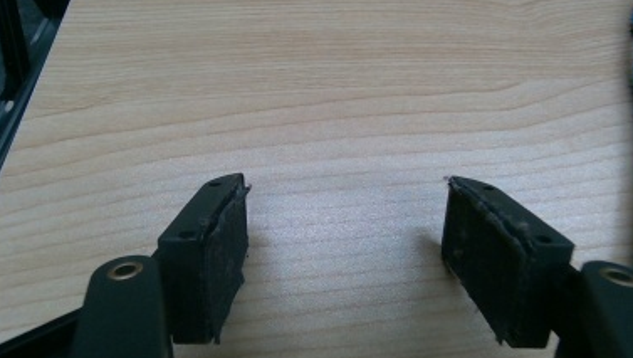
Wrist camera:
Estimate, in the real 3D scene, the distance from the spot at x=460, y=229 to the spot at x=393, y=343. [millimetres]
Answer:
Around 35mm.
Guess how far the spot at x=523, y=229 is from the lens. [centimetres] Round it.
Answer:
Around 7cm.
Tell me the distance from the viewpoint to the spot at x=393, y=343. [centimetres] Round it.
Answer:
Around 9cm.
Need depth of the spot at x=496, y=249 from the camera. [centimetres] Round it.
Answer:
Around 7cm.
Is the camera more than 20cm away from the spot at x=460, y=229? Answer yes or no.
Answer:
No.
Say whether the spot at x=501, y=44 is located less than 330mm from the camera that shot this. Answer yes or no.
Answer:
Yes.
